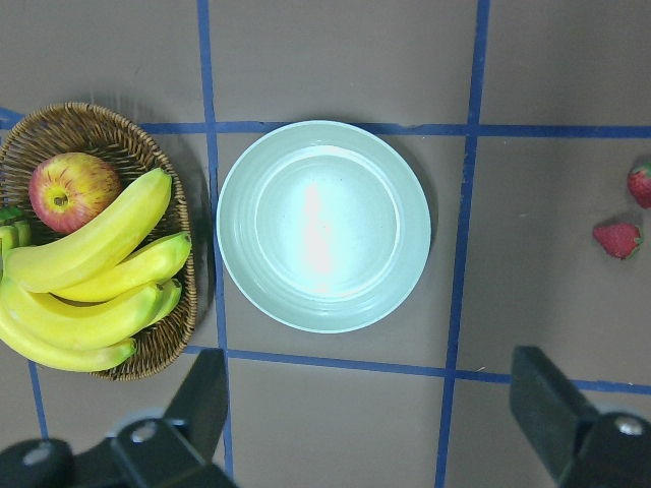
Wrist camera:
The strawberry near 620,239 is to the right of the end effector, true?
Yep.
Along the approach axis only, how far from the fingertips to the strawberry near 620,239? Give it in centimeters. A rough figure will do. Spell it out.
Twenty-four centimetres.
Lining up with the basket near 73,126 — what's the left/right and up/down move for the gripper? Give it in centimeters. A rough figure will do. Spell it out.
Left by twenty-six centimetres and up by nine centimetres.
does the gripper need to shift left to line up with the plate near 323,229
Yep.
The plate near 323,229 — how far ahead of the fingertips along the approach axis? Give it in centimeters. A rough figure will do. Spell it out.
Twenty-nine centimetres.
